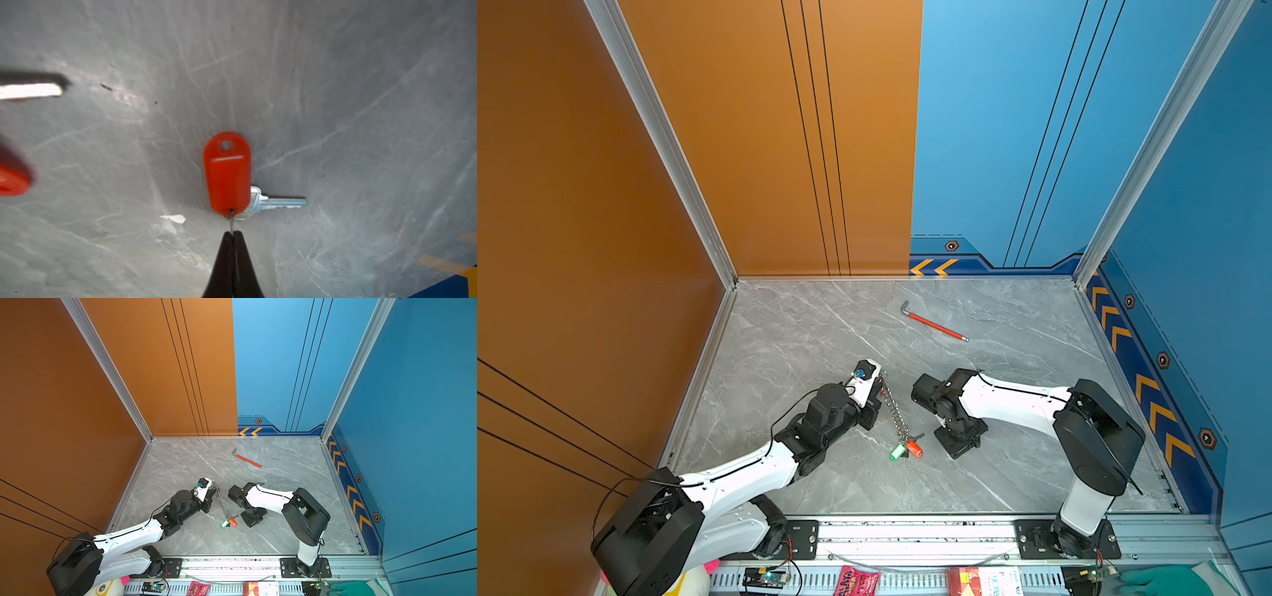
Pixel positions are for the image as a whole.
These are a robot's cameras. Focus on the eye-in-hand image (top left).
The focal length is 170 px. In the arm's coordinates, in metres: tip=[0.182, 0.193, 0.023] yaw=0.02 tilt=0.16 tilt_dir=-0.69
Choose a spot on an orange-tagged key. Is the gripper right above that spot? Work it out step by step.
Orange-tagged key: pixel (227, 173)
Where the gripper would land: (228, 220)
Error right in the image ≈ 0.000 m
Error up in the image ≈ 0.040 m
Image right, in the arm's axes = (cos(yaw), sin(yaw)) = (cos(0.02), sin(0.02)) = (1.000, 0.020)
Image up, in the arm's axes = (-sin(yaw), cos(yaw)) = (-0.020, 1.000)
Move = error right * image right + error up * image up = 0.000 * (1.000, 0.020) + 0.040 * (-0.020, 1.000) = (-0.001, 0.040) m
New position = tip + move = (0.182, 0.193) + (-0.001, 0.040) = (0.181, 0.233) m
Length of the move = sqrt((-0.001)^2 + 0.040^2) = 0.040 m
Lined up (within 0.02 m)? 0.040 >= 0.02, so no
